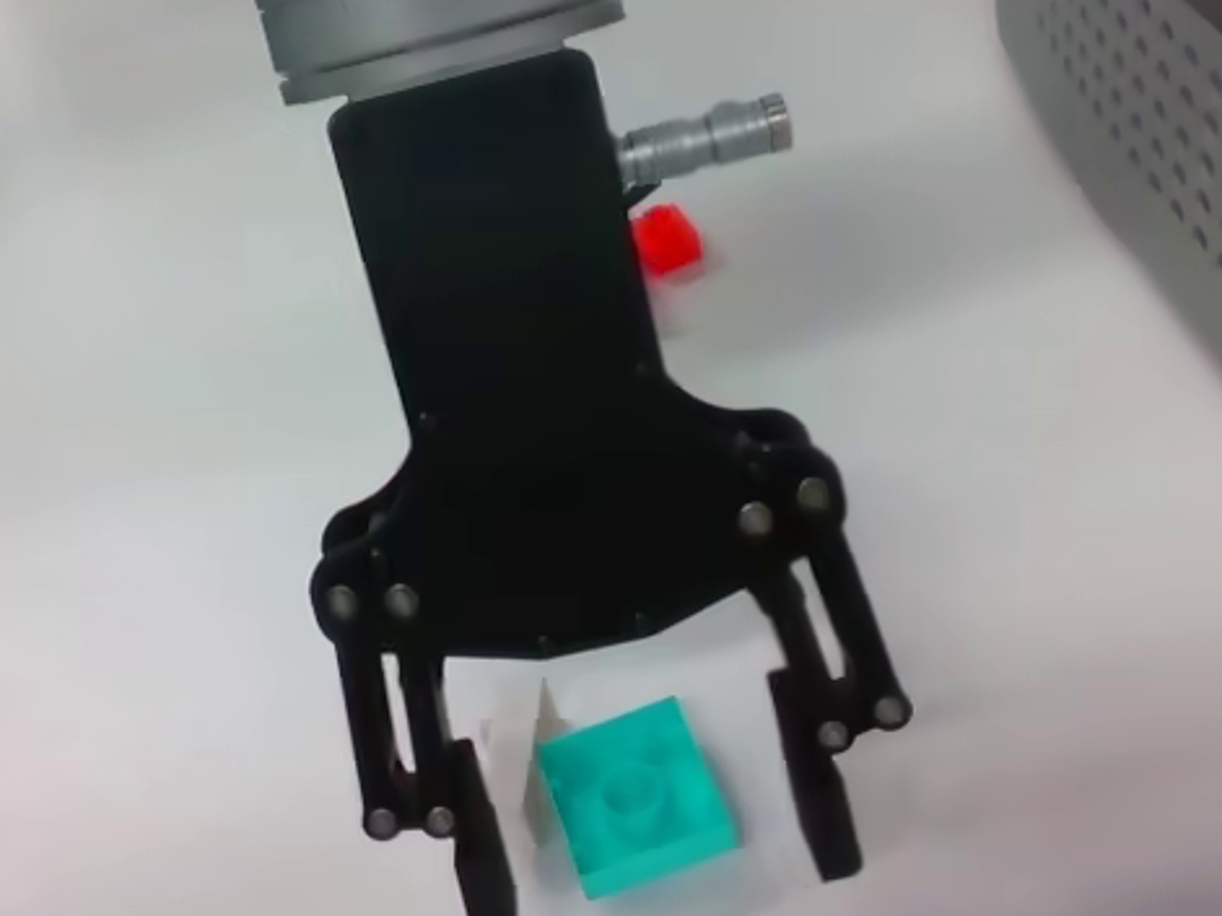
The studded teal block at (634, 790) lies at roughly 31.4 cm from the camera.
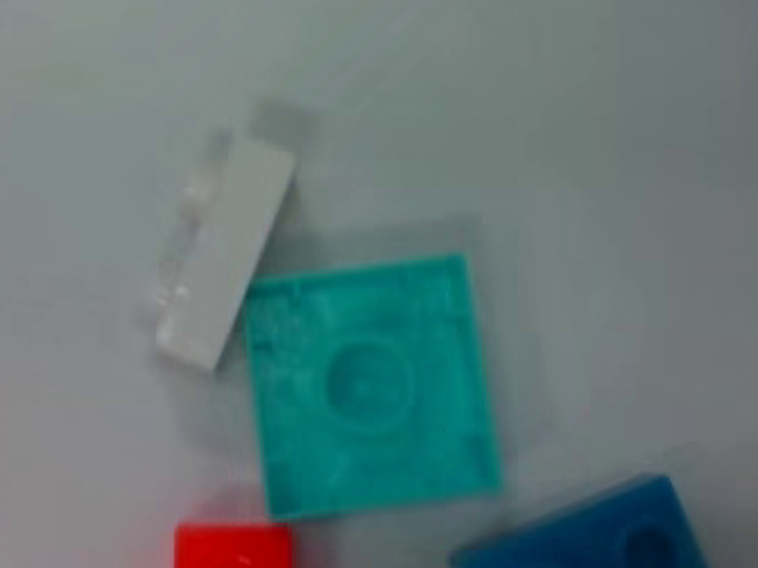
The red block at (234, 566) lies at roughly 18.0 cm from the camera.
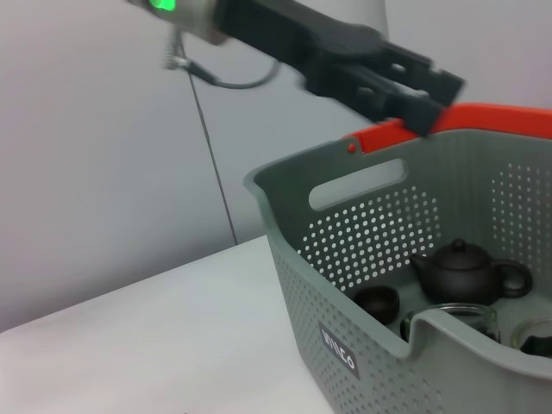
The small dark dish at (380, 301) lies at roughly 54.4 cm from the camera.
